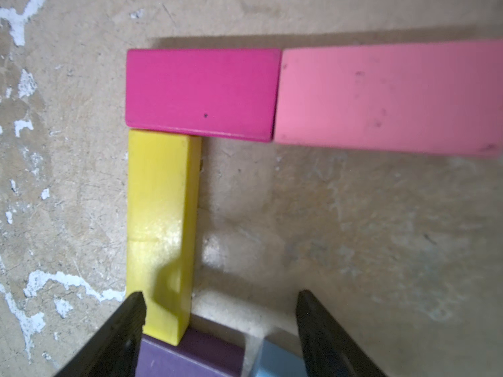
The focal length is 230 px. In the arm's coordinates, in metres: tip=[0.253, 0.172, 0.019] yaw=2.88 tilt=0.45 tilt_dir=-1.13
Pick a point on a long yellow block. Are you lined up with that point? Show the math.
Long yellow block: pixel (159, 226)
Going straight down, the gripper lands at: (227, 287)
Gap right in the picture ≈ -0.027 m
Gap up in the picture ≈ 0.030 m
Picture right, in the arm's axes = (cos(yaw), sin(yaw)) = (cos(2.88), sin(2.88)) = (-0.966, 0.259)
Picture up, in the arm's axes = (-sin(yaw), cos(yaw)) = (-0.259, -0.966)
Move = gap right * picture right + gap up * picture up = -0.027 * (-0.966, 0.259) + 0.030 * (-0.259, -0.966) = (0.018, -0.036) m
New position = tip + move = (0.253, 0.172) + (0.018, -0.036) = (0.271, 0.136) m
Distance to move = sqrt(0.018^2 + (-0.036)^2) = 0.040 m
Lined up (within 0.02 m)? 0.040 >= 0.02, so no
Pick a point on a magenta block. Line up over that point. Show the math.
Magenta block: pixel (200, 93)
Going straight down, the gripper lands at: (227, 287)
Gap right in the picture ≈ -0.006 m
Gap up in the picture ≈ 0.080 m
Picture right, in the arm's axes = (cos(yaw), sin(yaw)) = (cos(2.88), sin(2.88)) = (-0.966, 0.259)
Picture up, in the arm's axes = (-sin(yaw), cos(yaw)) = (-0.259, -0.966)
Move = gap right * picture right + gap up * picture up = -0.006 * (-0.966, 0.259) + 0.080 * (-0.259, -0.966) = (-0.015, -0.079) m
New position = tip + move = (0.253, 0.172) + (-0.015, -0.079) = (0.238, 0.093) m
Distance to move = sqrt((-0.015)^2 + (-0.079)^2) = 0.080 m
Lined up to begin with (within 0.02 m)? 0.080 >= 0.02, so no
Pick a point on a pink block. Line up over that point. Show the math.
Pink block: pixel (395, 96)
Going straight down, the gripper lands at: (227, 287)
Gap right in the picture ≈ 0.054 m
Gap up in the picture ≈ 0.076 m
Picture right, in the arm's axes = (cos(yaw), sin(yaw)) = (cos(2.88), sin(2.88)) = (-0.966, 0.259)
Picture up, in the arm's axes = (-sin(yaw), cos(yaw)) = (-0.259, -0.966)
Move = gap right * picture right + gap up * picture up = 0.054 * (-0.966, 0.259) + 0.076 * (-0.259, -0.966) = (-0.072, -0.059) m
New position = tip + move = (0.253, 0.172) + (-0.072, -0.059) = (0.181, 0.113) m
Distance to move = sqrt((-0.072)^2 + (-0.059)^2) = 0.093 m
Lined up to begin with (within 0.02 m)? 0.093 >= 0.02, so no
